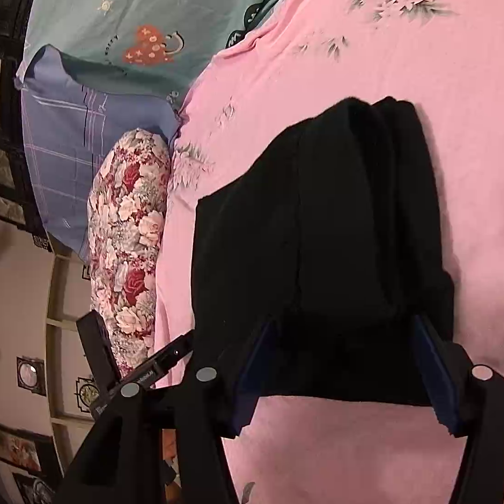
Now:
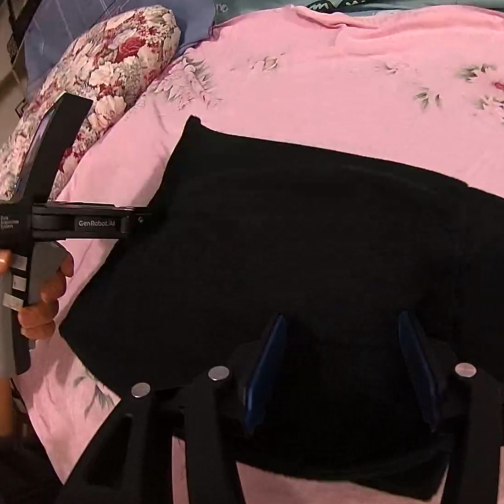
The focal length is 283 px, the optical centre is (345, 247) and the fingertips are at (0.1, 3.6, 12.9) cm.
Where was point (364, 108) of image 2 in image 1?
[299, 93]
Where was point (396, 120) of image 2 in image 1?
[322, 84]
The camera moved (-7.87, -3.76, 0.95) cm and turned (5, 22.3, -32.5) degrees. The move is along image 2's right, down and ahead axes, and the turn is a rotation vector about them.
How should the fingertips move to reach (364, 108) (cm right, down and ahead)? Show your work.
Same point in image 1: (299, 93)
Lens distortion: large, but it has little effect on this depth
With the camera's turn undone = (299, 93) rotated by (-5, -22.3, 32.5) degrees = (277, 80)
Parallax in x = 277 - 364 = -87 px
Pixels from centre = 277 - 345 = -68 px
Depth = (focal length * move right - pixels from centre * move ahead) / parallax = (283 * (-7.87) - (-68) * 0.95) / (-87) = (-2227.21 - (-64.6)) / (-87) = -2162.61 / (-87) = 24.9 cm
Right of the camera ≈ 1.8 cm
Down from the camera ≈ -13.4 cm
From the fingertips = (right, down, depth) - fingertips = (1.8, -13.4, 24.9) - (0.1, 3.6, 12.9) = (1.7, -17.0, 12.0) cm
Between the fingers? no
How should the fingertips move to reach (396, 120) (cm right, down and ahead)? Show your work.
Same point in image 1: (322, 84)
Lens distortion: large, but it has little effect on this depth
With the camera's turn undone = (322, 84) rotated by (-5, -22.3, 32.5) degrees = (302, 91)
Parallax in x = 302 - 396 = -94 px
Pixels from centre = 302 - 345 = -43 px
Depth = (focal length * move right - pixels from centre * move ahead) / parallax = (283 * (-7.87) - (-43) * 0.95) / (-94) = (-2227.21 - (-40.85)) / (-94) = -2186.36 / (-94) = 23.3 cm
Right of the camera ≈ 4.6 cm
Down from the camera ≈ -11.4 cm
From the fingertips = (right, down, depth) - fingertips = (4.6, -11.4, 23.3) - (0.1, 3.6, 12.9) = (4.5, -15.0, 10.4) cm
Between the fingers? no
